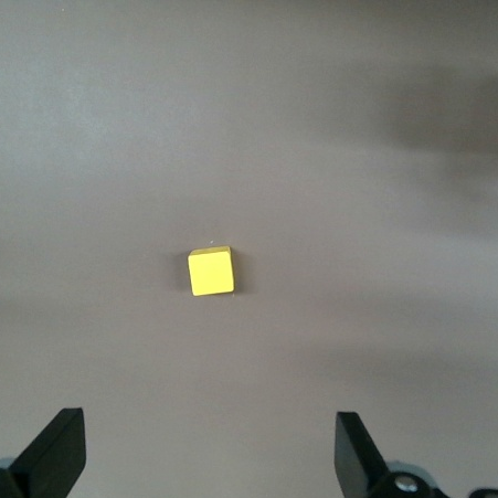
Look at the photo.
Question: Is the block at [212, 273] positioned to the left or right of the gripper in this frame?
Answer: From what I can see, left.

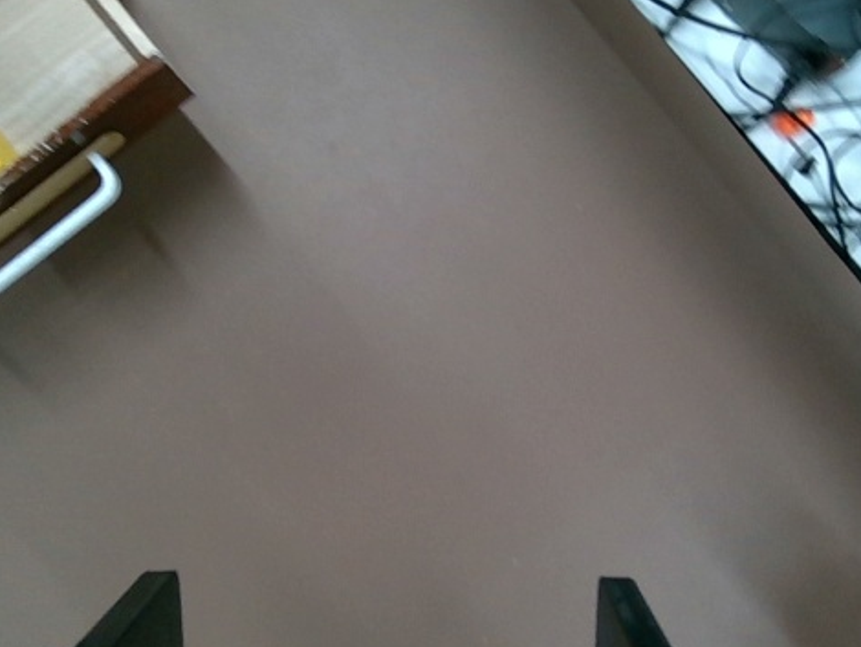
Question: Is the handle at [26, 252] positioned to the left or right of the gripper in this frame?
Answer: From what I can see, left.

